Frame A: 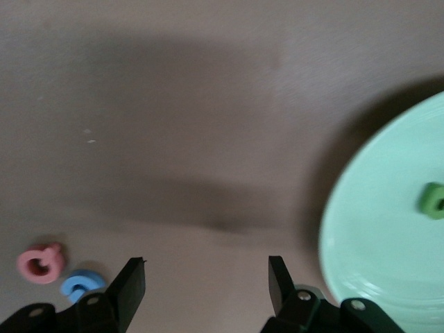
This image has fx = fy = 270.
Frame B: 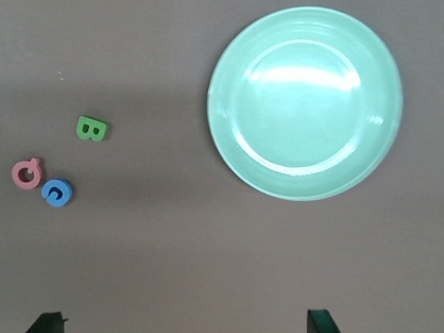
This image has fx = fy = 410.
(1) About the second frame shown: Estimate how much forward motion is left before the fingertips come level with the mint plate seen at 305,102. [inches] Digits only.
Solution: 11.3
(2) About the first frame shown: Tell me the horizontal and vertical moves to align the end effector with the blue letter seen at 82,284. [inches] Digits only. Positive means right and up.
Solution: -4.1, -1.6
